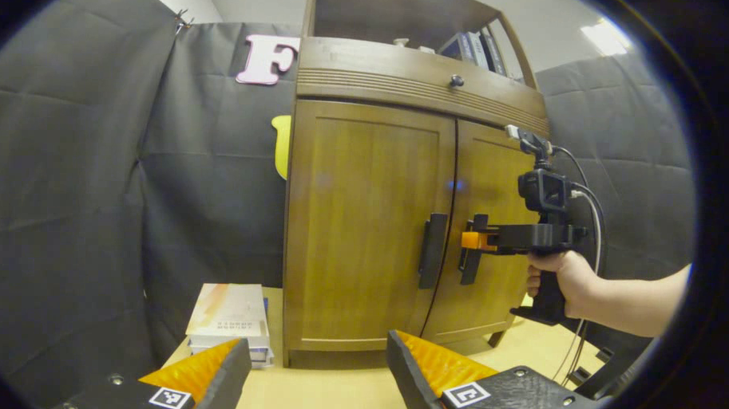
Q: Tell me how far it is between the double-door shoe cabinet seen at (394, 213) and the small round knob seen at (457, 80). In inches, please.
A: 12
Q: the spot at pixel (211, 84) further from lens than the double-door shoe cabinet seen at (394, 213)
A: yes
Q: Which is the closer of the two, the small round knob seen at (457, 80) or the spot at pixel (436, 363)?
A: spot at pixel (436, 363)
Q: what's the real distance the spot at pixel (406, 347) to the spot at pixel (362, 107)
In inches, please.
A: 15
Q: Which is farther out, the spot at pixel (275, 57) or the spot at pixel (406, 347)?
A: spot at pixel (275, 57)
